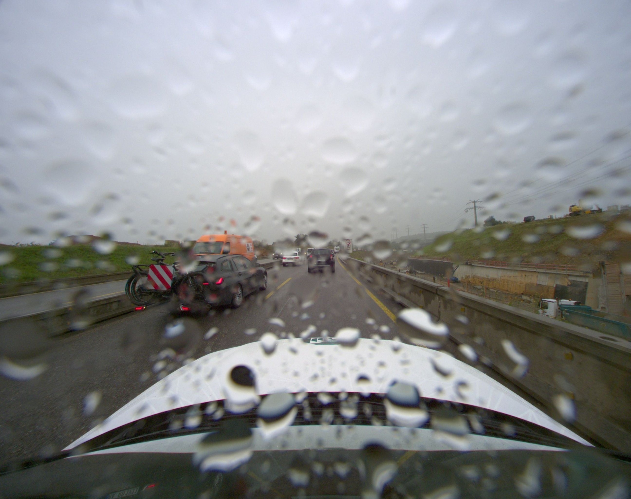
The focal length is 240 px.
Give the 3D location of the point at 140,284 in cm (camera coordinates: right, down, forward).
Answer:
(-346, 70, 454)

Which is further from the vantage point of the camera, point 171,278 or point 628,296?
point 628,296

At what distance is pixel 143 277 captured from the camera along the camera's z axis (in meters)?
4.57

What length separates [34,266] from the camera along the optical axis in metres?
16.2

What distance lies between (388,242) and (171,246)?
103 feet

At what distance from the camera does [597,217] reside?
152ft

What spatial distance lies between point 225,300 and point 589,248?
2317 inches

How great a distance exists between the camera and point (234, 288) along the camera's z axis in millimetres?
5348

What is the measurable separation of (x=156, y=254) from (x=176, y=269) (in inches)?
18.9

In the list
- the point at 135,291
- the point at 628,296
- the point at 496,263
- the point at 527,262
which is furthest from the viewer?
the point at 496,263

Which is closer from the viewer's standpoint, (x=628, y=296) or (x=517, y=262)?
(x=628, y=296)

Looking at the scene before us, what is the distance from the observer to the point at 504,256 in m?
57.9

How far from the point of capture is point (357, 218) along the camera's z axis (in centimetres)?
3399

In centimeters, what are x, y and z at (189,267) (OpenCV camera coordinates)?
(-268, 39, 484)

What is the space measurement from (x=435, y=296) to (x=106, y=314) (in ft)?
19.6

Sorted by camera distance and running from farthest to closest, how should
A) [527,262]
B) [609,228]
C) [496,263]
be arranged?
[496,263]
[527,262]
[609,228]

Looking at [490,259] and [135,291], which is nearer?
[135,291]

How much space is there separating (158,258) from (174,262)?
0.31 meters

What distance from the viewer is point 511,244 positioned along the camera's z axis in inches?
2428

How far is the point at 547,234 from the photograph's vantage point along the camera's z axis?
53381mm

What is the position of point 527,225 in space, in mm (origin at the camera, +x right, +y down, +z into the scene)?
(58160, -6382, 66100)

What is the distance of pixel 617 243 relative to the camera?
36691 mm

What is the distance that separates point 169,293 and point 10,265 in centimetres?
1996
